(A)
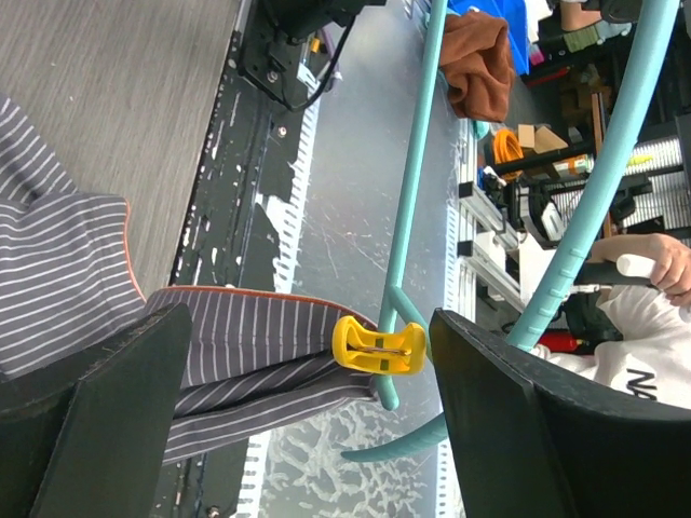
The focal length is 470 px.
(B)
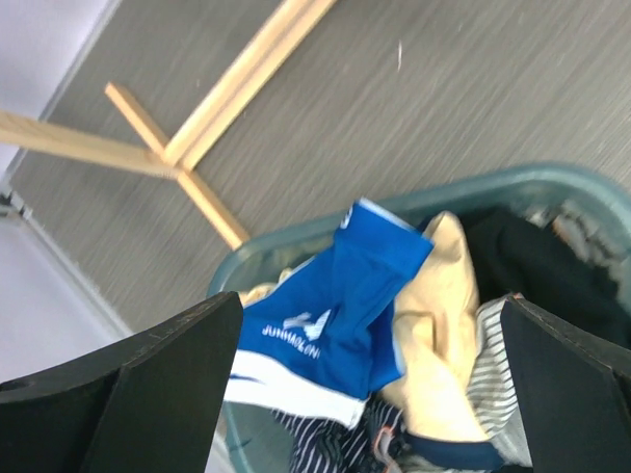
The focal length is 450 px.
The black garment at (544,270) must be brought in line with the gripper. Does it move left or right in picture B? left
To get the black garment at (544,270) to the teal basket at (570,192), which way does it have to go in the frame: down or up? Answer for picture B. up
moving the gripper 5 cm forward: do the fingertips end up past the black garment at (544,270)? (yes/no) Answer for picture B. no
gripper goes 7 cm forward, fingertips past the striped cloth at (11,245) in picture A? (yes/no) no
